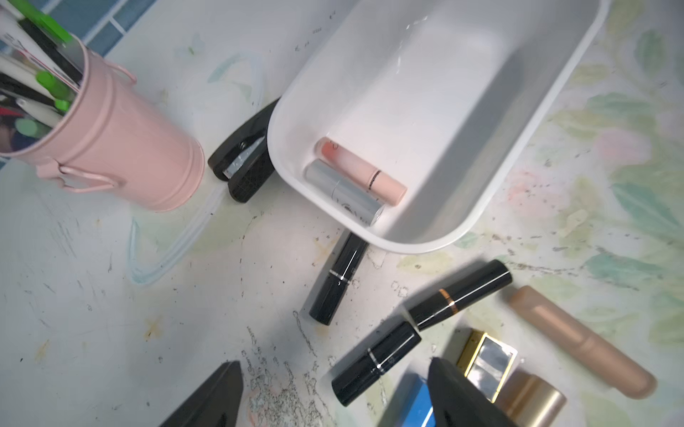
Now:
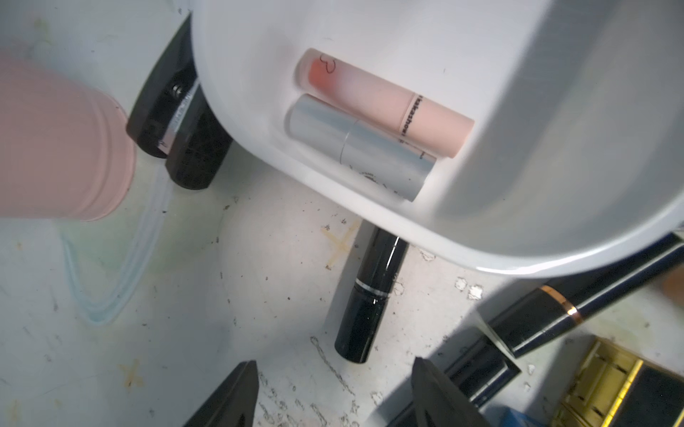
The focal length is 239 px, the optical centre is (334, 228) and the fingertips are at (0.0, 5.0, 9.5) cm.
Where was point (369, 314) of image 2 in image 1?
[334, 292]
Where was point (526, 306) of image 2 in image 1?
[429, 300]
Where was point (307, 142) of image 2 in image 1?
[314, 184]
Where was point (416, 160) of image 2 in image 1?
[373, 202]
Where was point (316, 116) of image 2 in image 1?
[322, 170]
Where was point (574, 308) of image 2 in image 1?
[453, 302]
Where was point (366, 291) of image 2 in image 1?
[334, 276]
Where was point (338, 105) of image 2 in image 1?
[335, 167]
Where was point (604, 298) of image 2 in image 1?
[469, 297]
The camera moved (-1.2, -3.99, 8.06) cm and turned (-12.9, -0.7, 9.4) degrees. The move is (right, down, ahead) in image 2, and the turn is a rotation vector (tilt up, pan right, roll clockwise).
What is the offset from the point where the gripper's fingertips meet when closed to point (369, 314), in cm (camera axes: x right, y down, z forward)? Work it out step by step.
Match in image 1: (334, 292)
Lens distortion: small
Corrected for the turn = (334, 292) rotated by (12.9, 0.7, -9.4) degrees = (343, 236)
Parallax in y = 236 - 314 = -78 px
Pixels from centre = 236 - 228 = 8 px
Depth = (focal length · move down - pixels from centre · move ahead) / parallax = (239 · (-3.99) - 8 · 8.06) / (-78) = (-953.61 - 64.48) / (-78) = -1018.09 / (-78) = 13.1 cm
Right of the camera ≈ 1.9 cm
Down from the camera ≈ 4.4 cm
From the fingertips = (right, down, depth) - fingertips = (1.9, 4.4, 13.1) - (0.0, 5.0, 9.5) = (1.9, -0.6, 3.6) cm
Between the fingers? no
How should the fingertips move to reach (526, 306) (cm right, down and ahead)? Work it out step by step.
Match in image 1: (429, 300)
Lens distortion: small
Corrected for the turn = (429, 300) rotated by (12.9, 0.7, -9.4) degrees = (435, 229)
Parallax in x = 435 - 526 = -91 px
Pixels from centre = 435 - 334 = 101 px
Depth = (focal length · move right - pixels from centre · move ahead) / parallax = (239 · (-1.2) - 101 · 8.06) / (-91) = (-286.8 - 814.06) / (-91) = -1100.86 / (-91) = 12.1 cm
Right of the camera ≈ 9.8 cm
Down from the camera ≈ 3.7 cm
From the fingertips = (right, down, depth) - fingertips = (9.8, 3.7, 12.1) - (0.0, 5.0, 9.5) = (9.8, -1.3, 2.6) cm
Between the fingers? no
